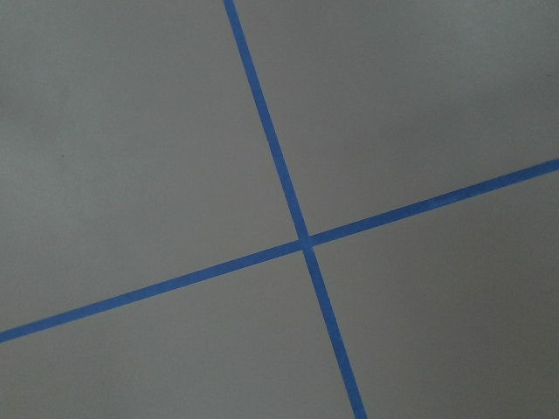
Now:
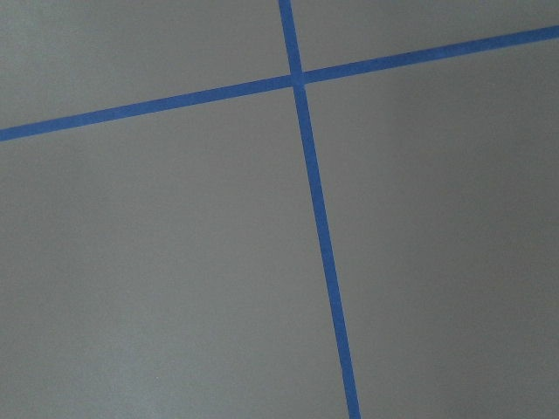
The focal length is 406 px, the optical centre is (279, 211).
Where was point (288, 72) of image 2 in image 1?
[296, 238]
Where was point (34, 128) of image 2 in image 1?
[74, 314]
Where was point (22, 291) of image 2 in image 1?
out of view
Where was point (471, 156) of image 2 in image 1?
[487, 296]
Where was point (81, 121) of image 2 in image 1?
[115, 303]
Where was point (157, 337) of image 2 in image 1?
out of view
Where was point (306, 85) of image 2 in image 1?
[314, 247]
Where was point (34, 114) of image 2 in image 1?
[74, 301]
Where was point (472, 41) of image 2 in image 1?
[464, 188]
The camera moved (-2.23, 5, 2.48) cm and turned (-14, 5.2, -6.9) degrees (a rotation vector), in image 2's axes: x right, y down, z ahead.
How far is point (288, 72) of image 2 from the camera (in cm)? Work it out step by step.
Match in image 1: (296, 238)
Lens distortion: small
Corrected for the turn = (296, 238) rotated by (14, -5.2, 6.9) degrees = (262, 138)
Parallax in y = 138 − 72 = 66 px
Pixels from centre = 138 − 211 = -73 px
Depth = (focal length × move down − pixels from centre × move ahead) ÷ parallax = (406 × 5 − (-73) × 2.48) ÷ 66 = (2030 − (-181.04)) ÷ 66 = 2211.04 ÷ 66 = 33.5 cm
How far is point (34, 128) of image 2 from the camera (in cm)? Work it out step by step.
Match in image 1: (74, 314)
Lens distortion: small
Corrected for the turn = (74, 314) rotated by (14, -5.2, 6.9) degrees = (26, 187)
Parallax in y = 187 − 128 = 59 px
Pixels from centre = 187 − 211 = -24 px
Depth = (focal length × move down − pixels from centre × move ahead) ÷ parallax = (406 × 5 − (-24) × 2.48) ÷ 59 = (2030 − (-59.52)) ÷ 59 = 2089.52 ÷ 59 = 35.4 cm
